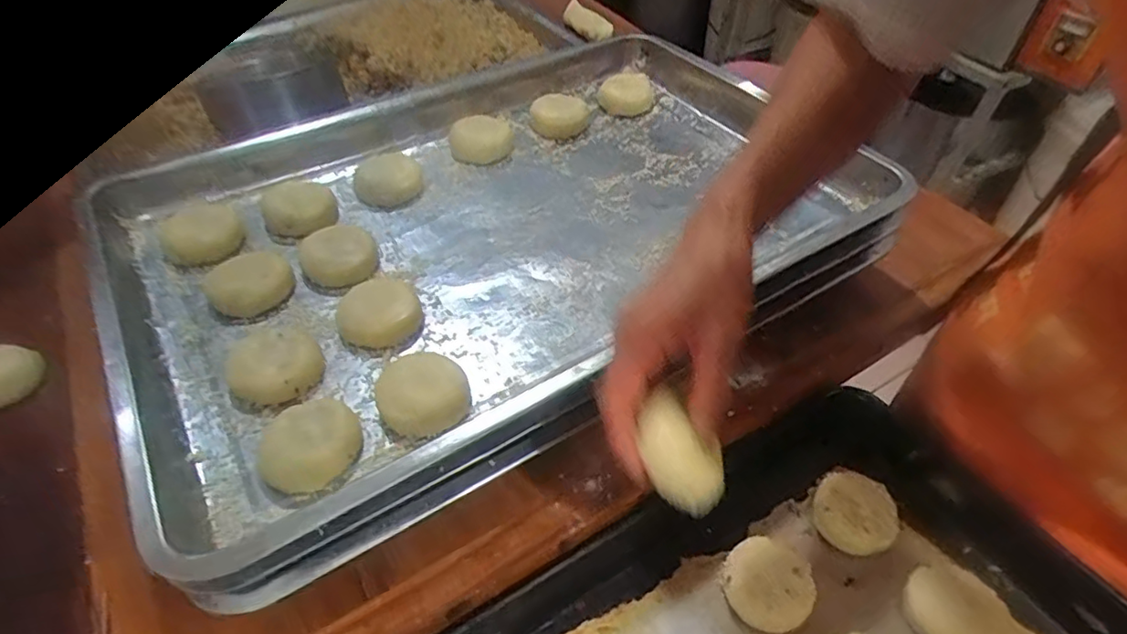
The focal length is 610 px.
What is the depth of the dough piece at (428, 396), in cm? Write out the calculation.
Opposite edges: (374, 396), (471, 396)
Physical size ≈ 6.4 cm
Apparent size = 471 − 374 = 97 px
Distance = focal length × physical size ÷ apparent size = 610 × 6.4 ÷ 97 = 40.2 cm
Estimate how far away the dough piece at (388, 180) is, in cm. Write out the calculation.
Opposite edges: (352, 181), (424, 181)
Physical size ≈ 6.9 cm
Apparent size = 424 − 352 = 72 px
Distance = focal length × physical size ÷ apparent size = 610 × 6.9 ÷ 72 = 58.5 cm
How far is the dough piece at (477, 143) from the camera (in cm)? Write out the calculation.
Opposite edges: (447, 137), (514, 137)
Physical size ≈ 7.0 cm
Apparent size = 514 − 447 = 67 px
Distance = focal length × physical size ÷ apparent size = 610 × 7.0 ÷ 67 = 63.7 cm
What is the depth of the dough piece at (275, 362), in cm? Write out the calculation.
Opposite edges: (225, 366), (325, 366)
Physical size ≈ 7.0 cm
Apparent size = 325 − 225 = 100 px
Distance = focal length × physical size ÷ apparent size = 610 × 7.0 ÷ 100 = 42.7 cm
